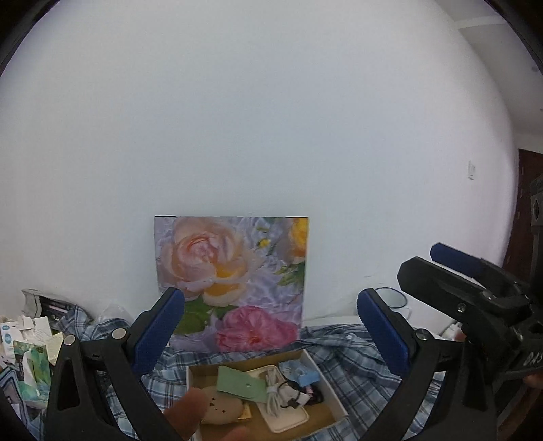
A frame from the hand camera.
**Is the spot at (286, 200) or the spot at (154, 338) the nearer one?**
the spot at (154, 338)

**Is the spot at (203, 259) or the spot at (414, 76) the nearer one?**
the spot at (203, 259)

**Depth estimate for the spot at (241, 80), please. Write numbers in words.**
thirteen inches

